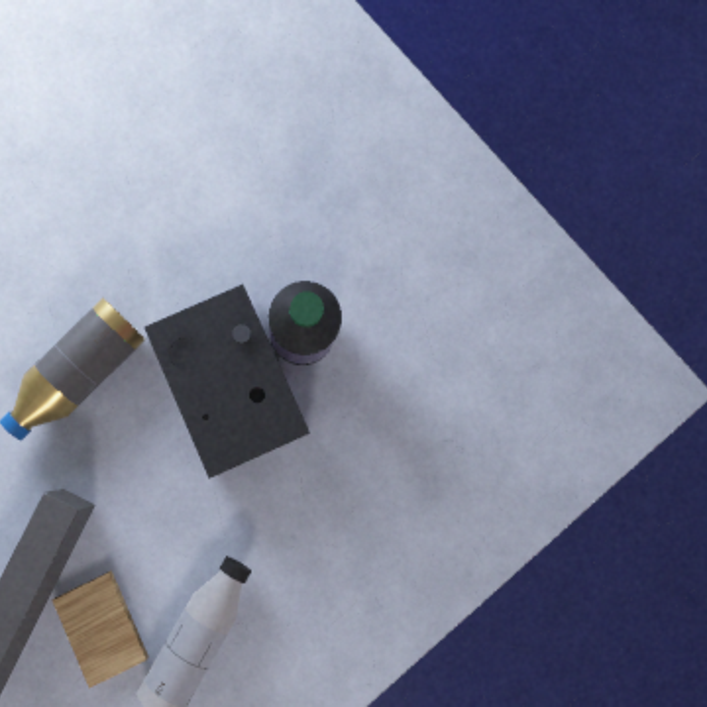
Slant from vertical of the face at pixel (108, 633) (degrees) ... 90 degrees
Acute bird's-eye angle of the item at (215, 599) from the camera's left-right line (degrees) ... 61 degrees
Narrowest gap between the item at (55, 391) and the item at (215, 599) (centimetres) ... 21.4 cm
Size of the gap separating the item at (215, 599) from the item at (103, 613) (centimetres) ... 0.9 cm
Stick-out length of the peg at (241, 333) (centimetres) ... 0.7 cm
